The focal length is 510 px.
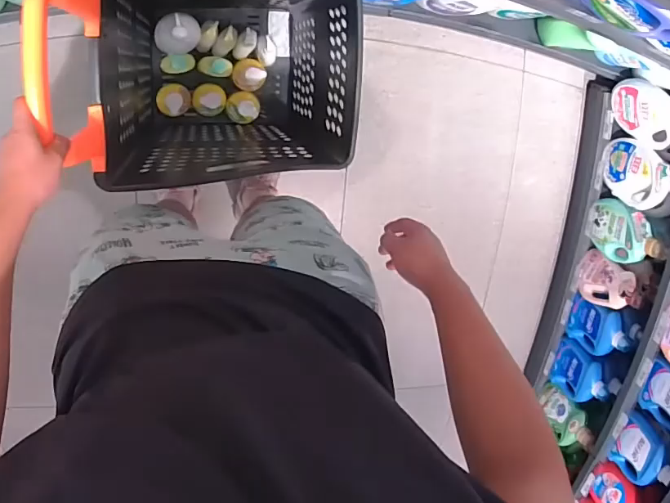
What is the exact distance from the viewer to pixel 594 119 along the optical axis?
64.15 inches

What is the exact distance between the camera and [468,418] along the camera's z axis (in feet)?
1.576

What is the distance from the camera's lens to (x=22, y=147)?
0.405 meters

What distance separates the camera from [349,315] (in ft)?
1.869

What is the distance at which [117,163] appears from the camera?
742 millimetres

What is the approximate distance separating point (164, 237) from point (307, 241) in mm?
193

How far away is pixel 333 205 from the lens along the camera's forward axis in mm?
1523

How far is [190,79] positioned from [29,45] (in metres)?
0.785

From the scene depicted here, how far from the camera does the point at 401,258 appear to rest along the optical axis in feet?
2.106

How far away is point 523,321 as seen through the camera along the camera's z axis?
1.931 meters

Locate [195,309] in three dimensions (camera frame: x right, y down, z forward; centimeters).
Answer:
(-12.9, 5.3, 45.4)

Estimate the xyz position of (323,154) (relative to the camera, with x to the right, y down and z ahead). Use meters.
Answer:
(-0.018, -0.191, 0.979)

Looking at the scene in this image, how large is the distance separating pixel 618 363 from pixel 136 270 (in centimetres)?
184.3

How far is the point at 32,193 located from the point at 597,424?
208.3 centimetres

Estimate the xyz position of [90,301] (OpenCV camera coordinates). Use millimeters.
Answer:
(-267, 50, 505)

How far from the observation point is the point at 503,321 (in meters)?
1.884
